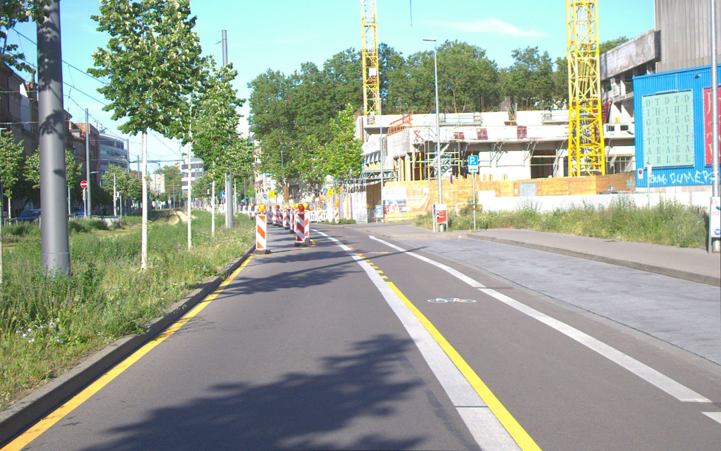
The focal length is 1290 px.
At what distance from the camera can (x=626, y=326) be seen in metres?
15.9

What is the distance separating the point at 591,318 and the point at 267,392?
7697mm

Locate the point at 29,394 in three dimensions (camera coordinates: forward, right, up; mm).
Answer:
(9640, -2460, -1288)

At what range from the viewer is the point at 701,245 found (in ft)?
103

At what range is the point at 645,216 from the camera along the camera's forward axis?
1565 inches

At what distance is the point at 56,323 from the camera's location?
14.2 metres

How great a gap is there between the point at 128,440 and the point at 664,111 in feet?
234

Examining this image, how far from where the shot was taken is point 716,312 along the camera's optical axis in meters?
17.2

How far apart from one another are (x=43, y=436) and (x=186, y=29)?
58.3 feet

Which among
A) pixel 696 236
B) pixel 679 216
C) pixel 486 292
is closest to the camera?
pixel 486 292

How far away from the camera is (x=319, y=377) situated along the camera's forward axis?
37.1ft

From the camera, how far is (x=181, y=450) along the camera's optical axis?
8138mm

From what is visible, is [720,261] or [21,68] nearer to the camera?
[21,68]

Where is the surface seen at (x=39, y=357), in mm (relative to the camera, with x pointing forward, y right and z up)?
(11626, -2880, -1222)

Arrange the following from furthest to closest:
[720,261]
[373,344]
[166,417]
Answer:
[720,261] > [373,344] > [166,417]

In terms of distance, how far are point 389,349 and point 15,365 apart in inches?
160

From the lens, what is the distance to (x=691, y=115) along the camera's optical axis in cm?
7440

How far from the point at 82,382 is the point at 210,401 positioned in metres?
1.16

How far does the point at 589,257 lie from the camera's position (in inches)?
1252

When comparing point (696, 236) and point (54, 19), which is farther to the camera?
point (696, 236)

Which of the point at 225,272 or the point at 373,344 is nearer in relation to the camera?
the point at 373,344

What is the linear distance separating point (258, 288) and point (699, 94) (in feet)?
183

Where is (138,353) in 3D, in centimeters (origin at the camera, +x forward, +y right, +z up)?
(1303, -223, -133)
